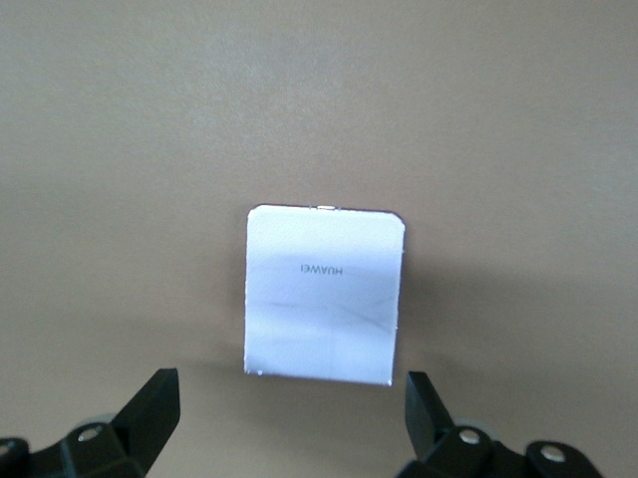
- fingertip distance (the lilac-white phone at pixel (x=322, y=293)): 0.042 meters
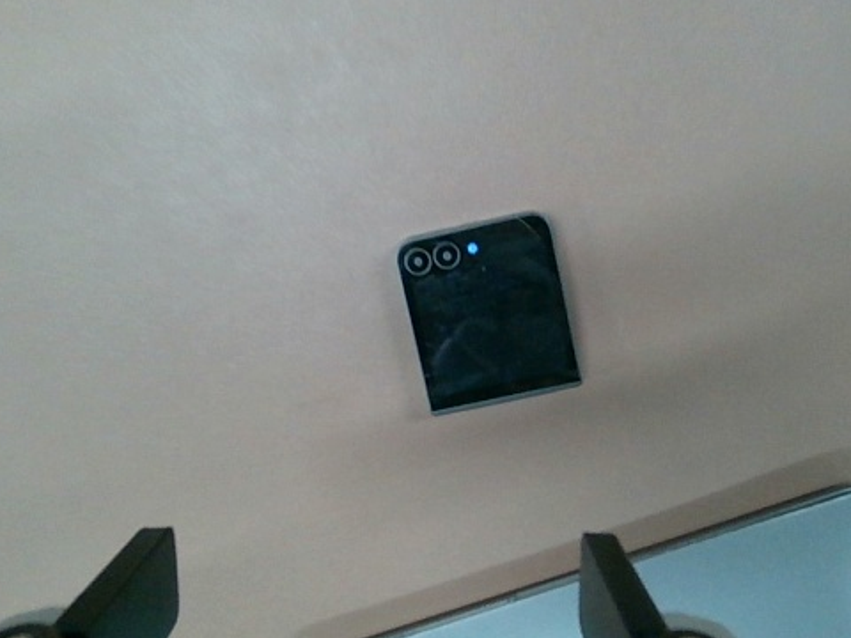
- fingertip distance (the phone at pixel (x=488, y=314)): 0.163 meters
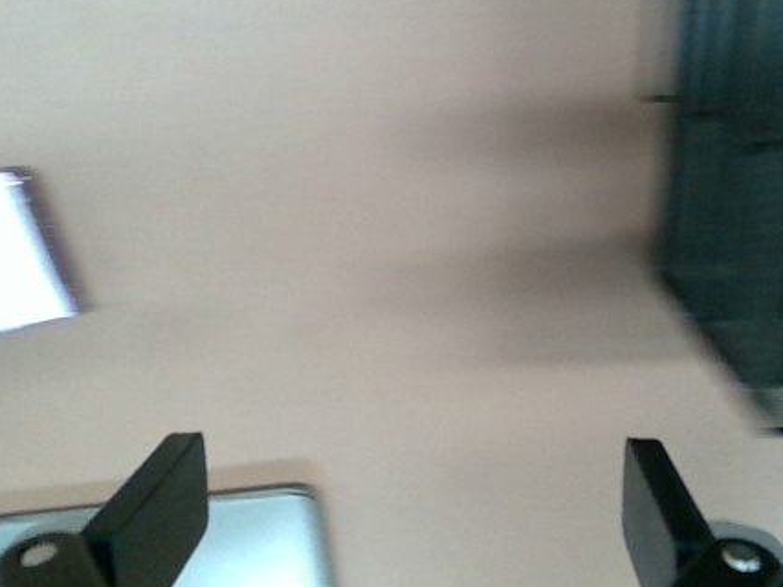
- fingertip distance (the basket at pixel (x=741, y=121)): 0.192 meters
